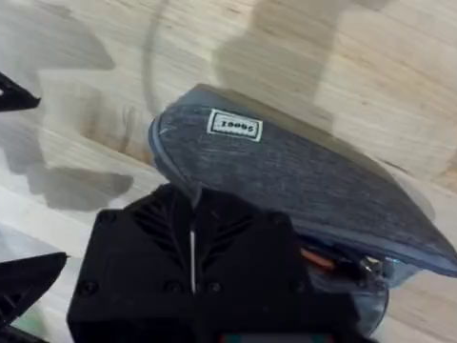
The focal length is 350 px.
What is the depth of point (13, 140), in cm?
32.9
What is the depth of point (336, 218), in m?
0.22
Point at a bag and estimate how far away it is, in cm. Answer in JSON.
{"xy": [310, 181], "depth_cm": 22.7}
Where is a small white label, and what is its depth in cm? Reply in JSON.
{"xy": [234, 126], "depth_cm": 24.1}
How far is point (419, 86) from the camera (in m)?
0.25
